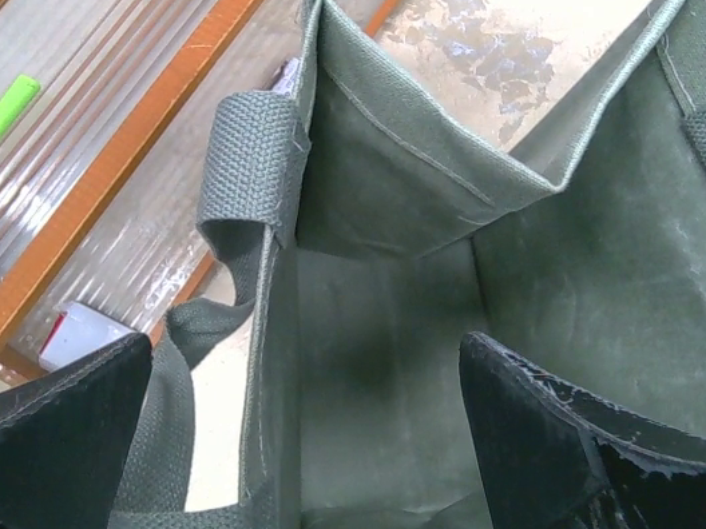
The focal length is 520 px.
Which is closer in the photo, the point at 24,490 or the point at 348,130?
the point at 24,490

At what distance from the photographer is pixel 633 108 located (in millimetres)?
221

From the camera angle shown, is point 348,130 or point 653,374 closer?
point 348,130

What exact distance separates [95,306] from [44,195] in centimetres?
9.8

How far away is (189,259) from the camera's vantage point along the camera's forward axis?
43.1 centimetres

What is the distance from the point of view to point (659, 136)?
21.3 centimetres

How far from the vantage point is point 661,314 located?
0.242 meters

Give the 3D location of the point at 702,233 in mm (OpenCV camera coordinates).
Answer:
(139, -13, 210)

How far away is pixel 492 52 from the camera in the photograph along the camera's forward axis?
1.600ft

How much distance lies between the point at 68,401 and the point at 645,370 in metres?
0.254

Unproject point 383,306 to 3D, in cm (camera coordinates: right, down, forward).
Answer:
(2.5, 3.5, 44.0)

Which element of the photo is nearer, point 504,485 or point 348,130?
point 504,485

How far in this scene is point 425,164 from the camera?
195 millimetres

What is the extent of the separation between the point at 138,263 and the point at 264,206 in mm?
322

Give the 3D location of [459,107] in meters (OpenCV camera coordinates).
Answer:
(0.097, -0.144, 0.476)

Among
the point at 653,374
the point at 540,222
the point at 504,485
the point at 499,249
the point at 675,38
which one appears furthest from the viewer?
the point at 499,249

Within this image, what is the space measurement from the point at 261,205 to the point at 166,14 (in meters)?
0.402

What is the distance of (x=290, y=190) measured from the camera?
0.166 m

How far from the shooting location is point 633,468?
0.218 feet

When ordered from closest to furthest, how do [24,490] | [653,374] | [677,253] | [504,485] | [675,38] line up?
1. [24,490]
2. [504,485]
3. [675,38]
4. [677,253]
5. [653,374]

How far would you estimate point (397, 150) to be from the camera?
7.79 inches

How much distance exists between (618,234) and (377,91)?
15.1cm

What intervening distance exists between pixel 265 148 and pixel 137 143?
17.2 cm
